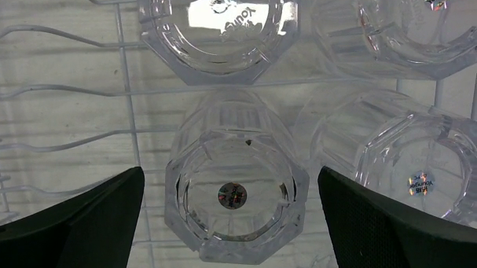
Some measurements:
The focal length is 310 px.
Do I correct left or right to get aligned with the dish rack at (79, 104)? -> left
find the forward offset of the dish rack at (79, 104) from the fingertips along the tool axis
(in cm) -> roughly 8.6 centimeters
